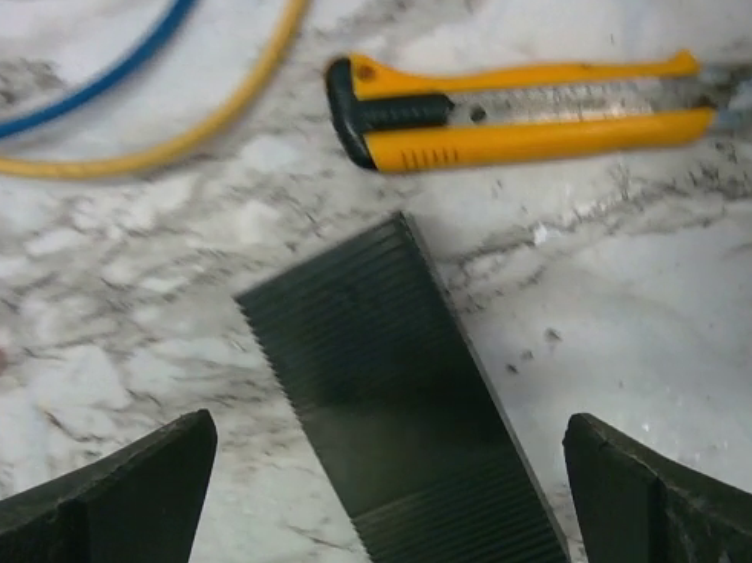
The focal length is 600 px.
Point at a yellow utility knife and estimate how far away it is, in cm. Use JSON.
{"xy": [400, 123], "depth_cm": 19.9}
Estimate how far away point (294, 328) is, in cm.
20.5
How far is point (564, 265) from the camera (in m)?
0.219
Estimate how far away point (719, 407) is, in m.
0.221
